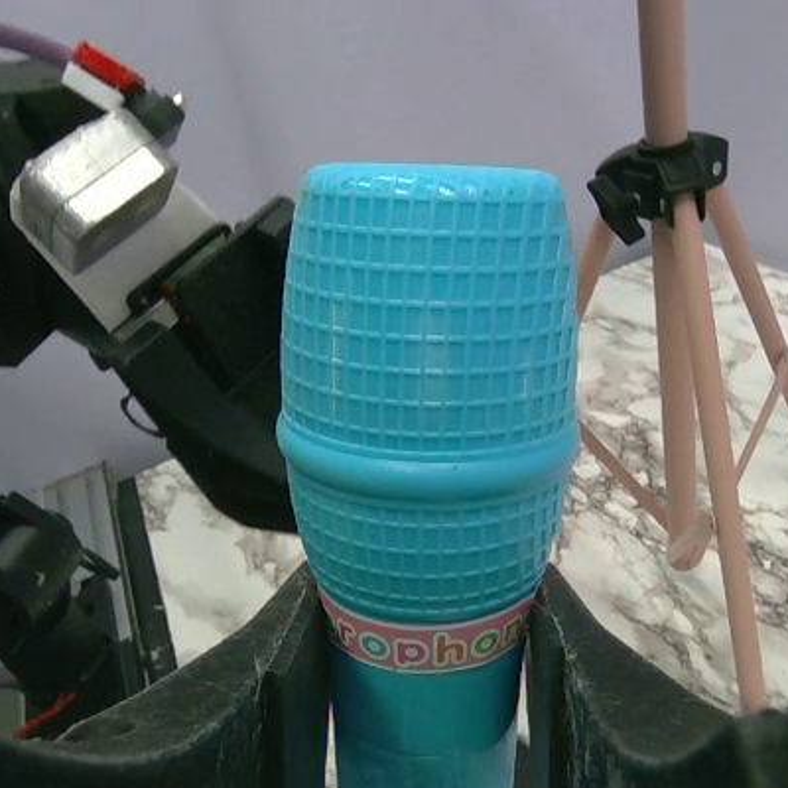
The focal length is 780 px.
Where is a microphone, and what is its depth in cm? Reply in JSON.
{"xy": [430, 438], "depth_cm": 9.5}
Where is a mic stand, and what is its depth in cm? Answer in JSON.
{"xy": [666, 178], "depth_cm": 33.7}
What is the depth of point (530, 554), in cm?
11.0
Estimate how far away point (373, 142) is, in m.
0.771
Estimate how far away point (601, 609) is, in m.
0.538
